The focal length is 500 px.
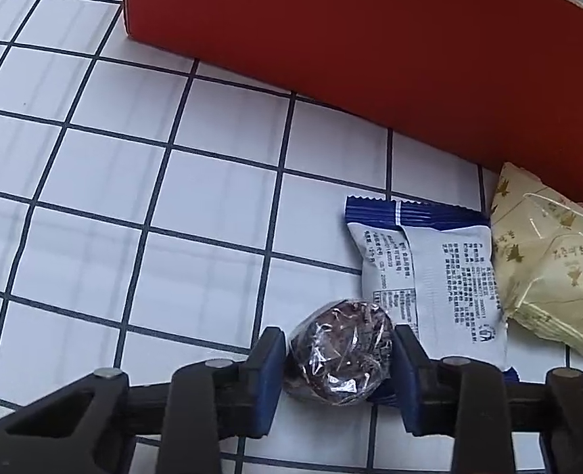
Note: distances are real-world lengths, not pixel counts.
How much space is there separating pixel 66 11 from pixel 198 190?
0.124 m

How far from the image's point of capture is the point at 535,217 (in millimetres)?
203

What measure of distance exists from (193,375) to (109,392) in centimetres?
1.8

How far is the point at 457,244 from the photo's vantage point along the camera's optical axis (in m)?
0.194

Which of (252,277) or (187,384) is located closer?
(187,384)

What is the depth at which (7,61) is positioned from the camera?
205mm

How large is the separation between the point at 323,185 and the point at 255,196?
0.098 ft

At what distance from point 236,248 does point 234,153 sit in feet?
0.139

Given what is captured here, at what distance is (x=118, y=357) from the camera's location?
171mm

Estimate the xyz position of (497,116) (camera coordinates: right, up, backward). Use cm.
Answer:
(8.6, 5.1, -19.6)

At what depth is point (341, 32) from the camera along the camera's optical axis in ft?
0.601

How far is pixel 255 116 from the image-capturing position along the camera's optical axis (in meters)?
0.219

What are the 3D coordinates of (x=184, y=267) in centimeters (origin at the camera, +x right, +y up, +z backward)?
(-4.0, -1.2, -18.8)

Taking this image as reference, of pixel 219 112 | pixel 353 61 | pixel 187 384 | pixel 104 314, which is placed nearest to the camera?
pixel 187 384

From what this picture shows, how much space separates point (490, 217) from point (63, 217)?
186mm

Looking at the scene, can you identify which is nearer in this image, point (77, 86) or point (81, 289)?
point (81, 289)

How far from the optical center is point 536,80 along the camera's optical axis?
0.555ft

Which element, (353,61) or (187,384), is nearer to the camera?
(187,384)

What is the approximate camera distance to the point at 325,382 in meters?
0.143

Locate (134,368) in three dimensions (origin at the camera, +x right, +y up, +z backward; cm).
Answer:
(-5.6, -4.7, -17.1)

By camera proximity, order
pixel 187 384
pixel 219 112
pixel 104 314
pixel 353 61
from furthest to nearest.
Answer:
pixel 219 112 > pixel 353 61 > pixel 104 314 > pixel 187 384

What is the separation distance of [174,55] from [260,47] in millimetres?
46

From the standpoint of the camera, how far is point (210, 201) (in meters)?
0.200
